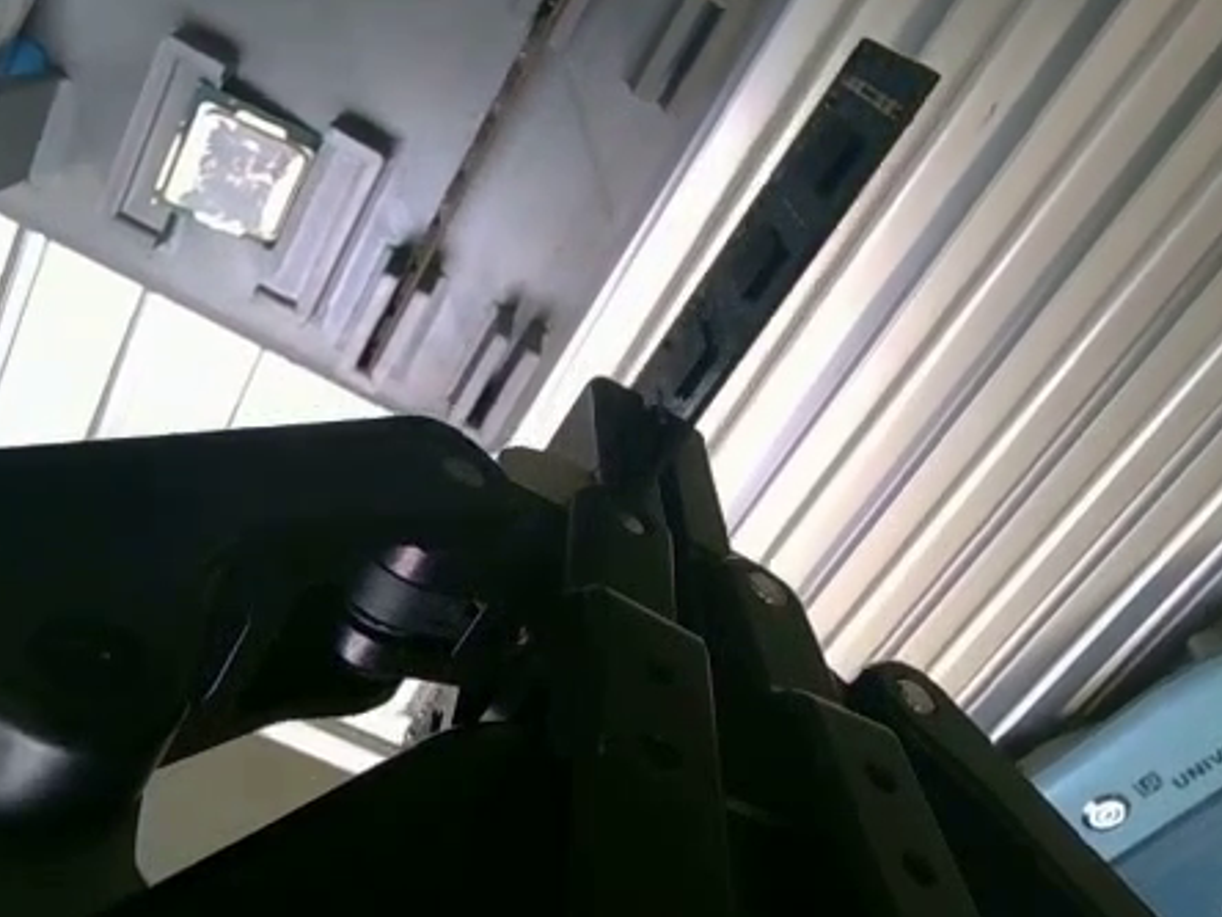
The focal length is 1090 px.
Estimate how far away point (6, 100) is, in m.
0.273
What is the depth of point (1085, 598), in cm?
38.9
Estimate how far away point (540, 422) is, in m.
0.355
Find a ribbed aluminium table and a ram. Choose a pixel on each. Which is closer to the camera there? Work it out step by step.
Ribbed aluminium table: at (1091, 246), depth ≈ 33.0 cm
Ram: at (785, 232), depth ≈ 14.0 cm
Depths: 14.0 < 33.0
Closer to the camera: ram
